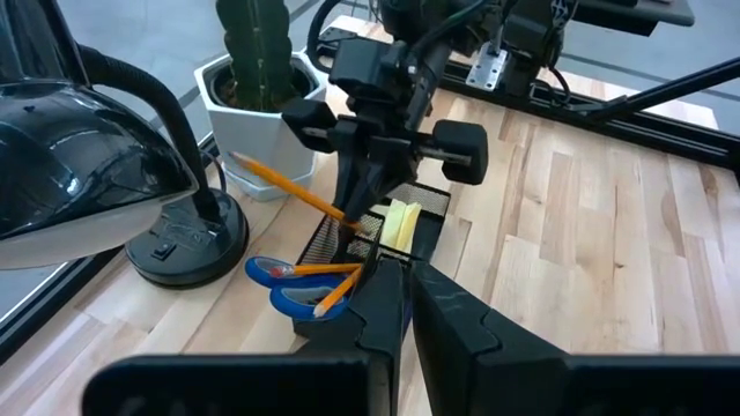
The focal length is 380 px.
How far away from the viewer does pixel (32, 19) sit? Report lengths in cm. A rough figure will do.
19 cm.
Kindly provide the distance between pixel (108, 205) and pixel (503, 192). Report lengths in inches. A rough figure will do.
18 in.
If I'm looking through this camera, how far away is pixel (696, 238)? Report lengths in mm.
489 mm.
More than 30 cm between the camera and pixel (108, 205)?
No.
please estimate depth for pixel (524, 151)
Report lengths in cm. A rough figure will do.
58 cm.
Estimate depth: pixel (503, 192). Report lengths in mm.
520 mm.
